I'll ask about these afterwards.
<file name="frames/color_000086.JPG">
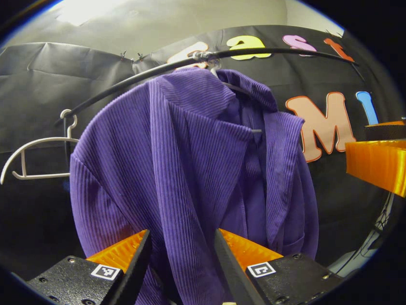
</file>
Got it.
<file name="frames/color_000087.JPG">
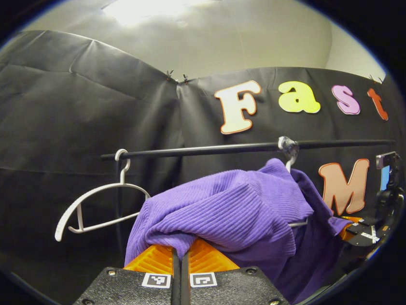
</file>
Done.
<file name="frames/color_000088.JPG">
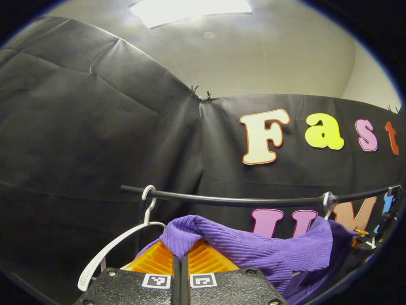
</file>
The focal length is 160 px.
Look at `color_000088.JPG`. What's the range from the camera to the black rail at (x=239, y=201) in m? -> approximately 0.243 m
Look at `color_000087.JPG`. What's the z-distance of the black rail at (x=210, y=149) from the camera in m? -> approximately 0.288 m
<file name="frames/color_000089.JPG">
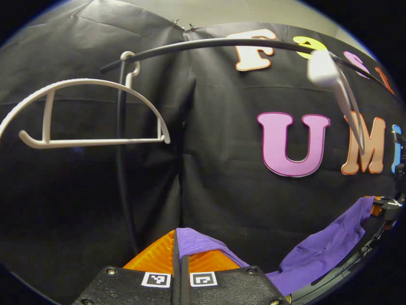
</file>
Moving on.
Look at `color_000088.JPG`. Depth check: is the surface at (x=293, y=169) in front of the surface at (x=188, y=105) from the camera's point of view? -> yes
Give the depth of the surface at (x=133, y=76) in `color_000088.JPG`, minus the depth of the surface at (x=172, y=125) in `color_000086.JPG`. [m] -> 0.365 m
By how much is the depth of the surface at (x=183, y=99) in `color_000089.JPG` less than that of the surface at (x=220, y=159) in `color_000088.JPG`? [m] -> 0.154 m
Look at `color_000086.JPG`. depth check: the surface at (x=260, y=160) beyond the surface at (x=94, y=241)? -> yes
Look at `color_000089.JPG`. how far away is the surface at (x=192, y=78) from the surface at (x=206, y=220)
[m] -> approximately 0.814 m
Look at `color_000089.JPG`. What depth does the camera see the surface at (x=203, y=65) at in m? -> approximately 0.700 m
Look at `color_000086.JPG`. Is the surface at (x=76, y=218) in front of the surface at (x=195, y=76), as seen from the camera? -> yes
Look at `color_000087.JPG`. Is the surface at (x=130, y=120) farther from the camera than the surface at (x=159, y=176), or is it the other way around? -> the surface at (x=159, y=176)
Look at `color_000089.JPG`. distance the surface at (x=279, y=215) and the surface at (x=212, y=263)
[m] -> approximately 0.612 m
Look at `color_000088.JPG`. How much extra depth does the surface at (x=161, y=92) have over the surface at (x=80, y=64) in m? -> approximately 0.384 m
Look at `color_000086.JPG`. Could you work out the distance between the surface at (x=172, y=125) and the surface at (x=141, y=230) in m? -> approximately 0.122 m
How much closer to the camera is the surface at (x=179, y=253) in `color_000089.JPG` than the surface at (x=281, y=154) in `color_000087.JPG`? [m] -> 0.539 m
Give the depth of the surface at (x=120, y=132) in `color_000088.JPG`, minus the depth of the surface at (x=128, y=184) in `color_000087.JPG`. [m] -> 0.091 m
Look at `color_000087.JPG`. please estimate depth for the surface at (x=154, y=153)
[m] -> approximately 0.308 m
